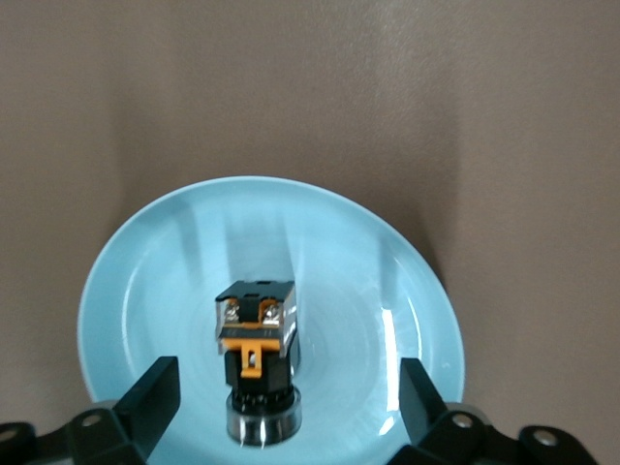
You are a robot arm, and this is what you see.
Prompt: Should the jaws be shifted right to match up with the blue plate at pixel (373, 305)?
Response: yep

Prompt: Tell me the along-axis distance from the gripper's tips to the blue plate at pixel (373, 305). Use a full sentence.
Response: Measured along the approach axis, the fingertips are short of the blue plate at pixel (373, 305) by 1.9 cm.

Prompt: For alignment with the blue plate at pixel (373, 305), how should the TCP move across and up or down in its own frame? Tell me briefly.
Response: You'd move 3.9 cm to the right and 2.8 cm up.

